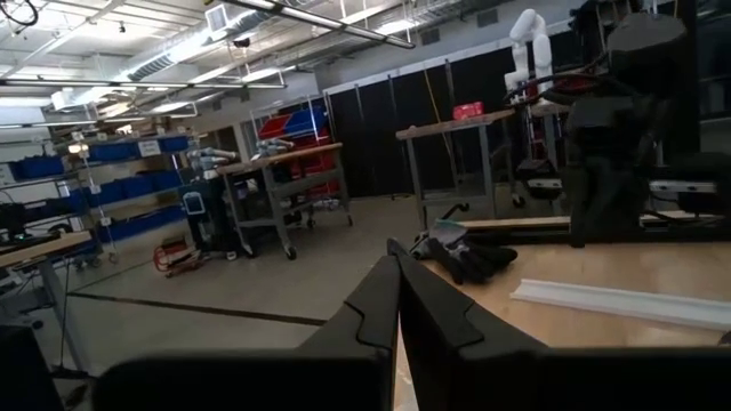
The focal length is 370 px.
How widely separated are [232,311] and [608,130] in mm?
2607

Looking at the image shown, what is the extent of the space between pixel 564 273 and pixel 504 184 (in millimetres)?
3358

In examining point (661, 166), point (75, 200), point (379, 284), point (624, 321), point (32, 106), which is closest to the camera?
point (379, 284)

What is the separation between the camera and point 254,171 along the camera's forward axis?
146.57 inches

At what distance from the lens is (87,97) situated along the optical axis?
5207mm

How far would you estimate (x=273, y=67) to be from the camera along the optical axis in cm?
551.7

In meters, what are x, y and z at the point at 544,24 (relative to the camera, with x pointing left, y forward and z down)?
(-1.151, 2.388, -1.202)

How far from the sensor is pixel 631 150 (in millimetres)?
354

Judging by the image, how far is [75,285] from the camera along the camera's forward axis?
403.0 cm

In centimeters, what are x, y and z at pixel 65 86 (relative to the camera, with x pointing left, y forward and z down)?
(410.0, 496.1, -166.5)

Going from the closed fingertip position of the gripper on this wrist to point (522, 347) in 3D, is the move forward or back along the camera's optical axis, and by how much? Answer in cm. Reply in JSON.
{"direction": "back", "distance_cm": 5.2}

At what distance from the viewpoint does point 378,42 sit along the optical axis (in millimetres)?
5150

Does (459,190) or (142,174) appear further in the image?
(142,174)

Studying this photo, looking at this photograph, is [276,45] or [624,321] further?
[276,45]

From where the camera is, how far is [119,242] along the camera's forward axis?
179.24 inches

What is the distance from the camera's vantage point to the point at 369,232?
3801 millimetres

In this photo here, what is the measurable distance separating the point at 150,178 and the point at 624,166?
5459mm

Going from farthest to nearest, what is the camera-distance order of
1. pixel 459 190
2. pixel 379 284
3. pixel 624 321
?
pixel 459 190
pixel 624 321
pixel 379 284

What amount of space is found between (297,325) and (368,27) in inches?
163.60

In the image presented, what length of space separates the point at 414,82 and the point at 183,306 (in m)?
3.514

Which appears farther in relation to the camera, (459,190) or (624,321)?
(459,190)

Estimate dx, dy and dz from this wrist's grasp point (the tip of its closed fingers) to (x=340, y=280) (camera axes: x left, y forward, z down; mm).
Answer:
(207, 2611, 506)

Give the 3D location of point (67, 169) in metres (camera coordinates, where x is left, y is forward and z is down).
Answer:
(3.490, 4.255, -0.457)

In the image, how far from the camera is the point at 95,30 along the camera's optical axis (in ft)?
14.130

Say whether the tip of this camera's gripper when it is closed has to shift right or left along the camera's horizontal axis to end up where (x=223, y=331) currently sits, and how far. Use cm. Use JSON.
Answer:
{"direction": "left", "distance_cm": 90.9}

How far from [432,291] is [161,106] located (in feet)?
21.209

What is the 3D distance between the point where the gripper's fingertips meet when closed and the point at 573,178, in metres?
0.345
